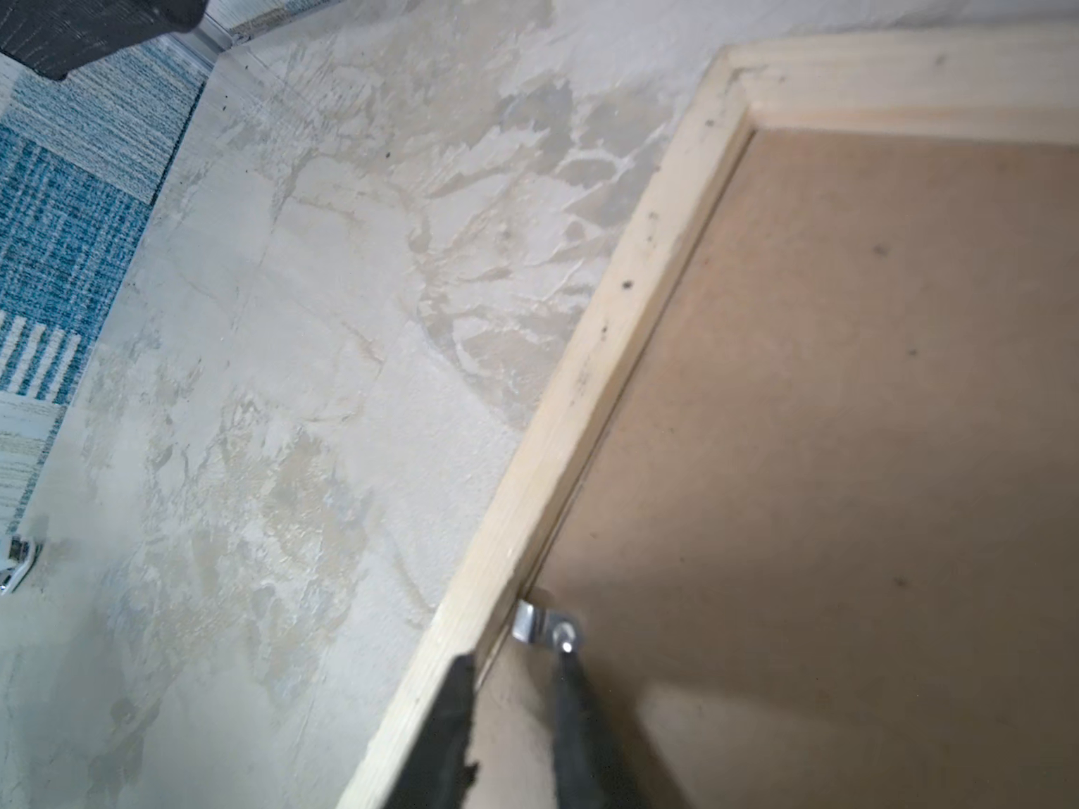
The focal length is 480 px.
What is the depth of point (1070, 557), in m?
0.063
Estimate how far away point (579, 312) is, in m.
0.134
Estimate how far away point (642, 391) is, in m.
0.105
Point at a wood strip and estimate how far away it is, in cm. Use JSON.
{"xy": [707, 145], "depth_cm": 10.7}
